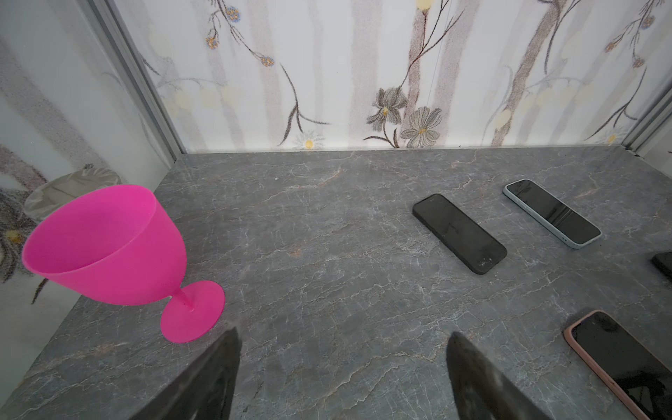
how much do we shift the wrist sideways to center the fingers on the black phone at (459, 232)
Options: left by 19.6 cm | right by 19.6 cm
right by 19.6 cm
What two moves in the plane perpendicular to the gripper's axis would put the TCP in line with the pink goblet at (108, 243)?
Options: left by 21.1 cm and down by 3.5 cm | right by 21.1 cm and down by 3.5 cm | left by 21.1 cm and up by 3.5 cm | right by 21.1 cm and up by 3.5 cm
left by 21.1 cm and down by 3.5 cm
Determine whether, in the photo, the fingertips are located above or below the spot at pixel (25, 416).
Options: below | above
above
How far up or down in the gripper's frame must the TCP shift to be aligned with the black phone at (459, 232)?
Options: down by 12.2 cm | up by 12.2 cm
down by 12.2 cm
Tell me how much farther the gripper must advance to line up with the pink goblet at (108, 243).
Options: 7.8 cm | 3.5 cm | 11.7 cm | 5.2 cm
11.7 cm
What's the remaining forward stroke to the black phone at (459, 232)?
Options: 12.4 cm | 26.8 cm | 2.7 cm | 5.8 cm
26.8 cm
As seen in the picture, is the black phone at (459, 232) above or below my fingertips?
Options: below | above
above
